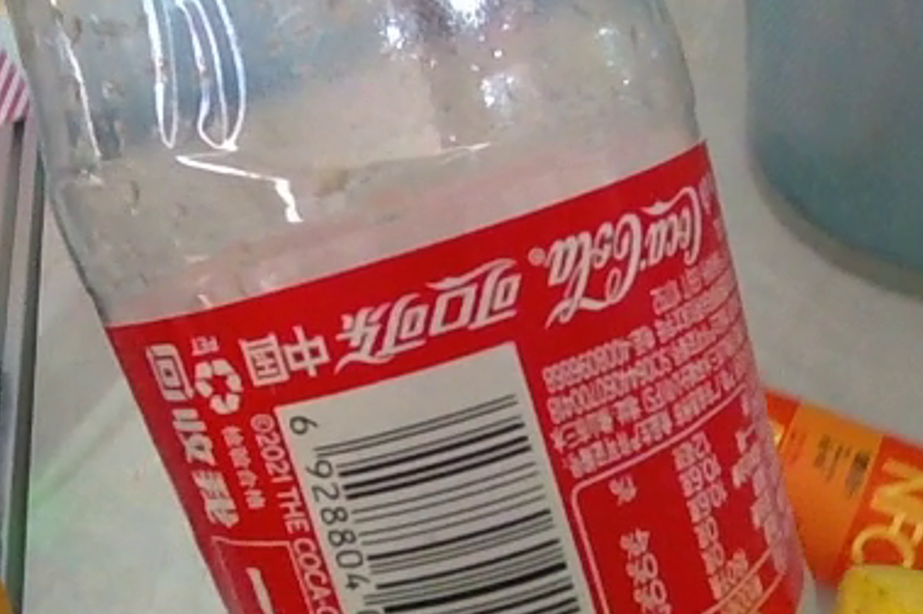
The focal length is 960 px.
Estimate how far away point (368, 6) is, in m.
0.077
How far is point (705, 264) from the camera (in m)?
0.083
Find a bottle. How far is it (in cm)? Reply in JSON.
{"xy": [381, 179], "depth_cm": 7.5}
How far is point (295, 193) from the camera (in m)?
0.077
